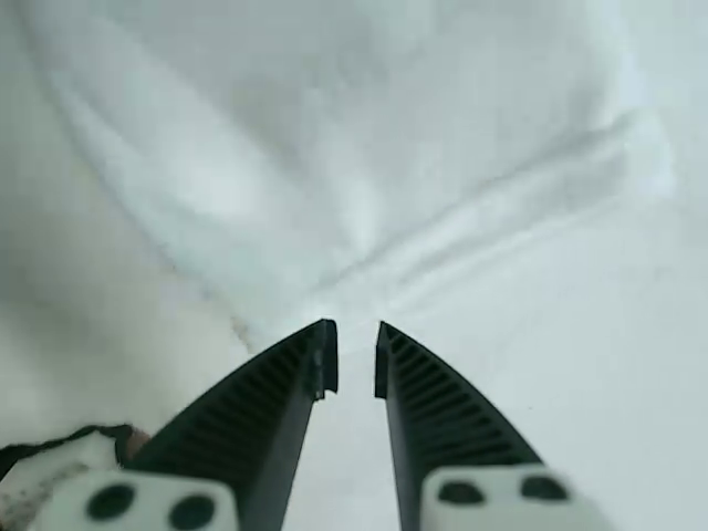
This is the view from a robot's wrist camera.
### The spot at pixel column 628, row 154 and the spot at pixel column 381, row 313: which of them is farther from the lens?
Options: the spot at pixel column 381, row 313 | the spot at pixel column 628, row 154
the spot at pixel column 381, row 313

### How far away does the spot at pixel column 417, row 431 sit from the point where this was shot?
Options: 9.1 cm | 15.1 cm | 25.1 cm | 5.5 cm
9.1 cm

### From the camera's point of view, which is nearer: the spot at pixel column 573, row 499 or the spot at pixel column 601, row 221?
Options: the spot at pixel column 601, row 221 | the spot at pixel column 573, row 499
the spot at pixel column 573, row 499

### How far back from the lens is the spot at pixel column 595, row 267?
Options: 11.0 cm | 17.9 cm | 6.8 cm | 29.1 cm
17.9 cm

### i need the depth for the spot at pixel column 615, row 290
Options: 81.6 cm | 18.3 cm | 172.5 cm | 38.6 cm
18.3 cm

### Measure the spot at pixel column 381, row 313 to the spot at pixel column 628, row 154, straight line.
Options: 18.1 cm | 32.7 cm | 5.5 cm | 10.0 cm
10.0 cm

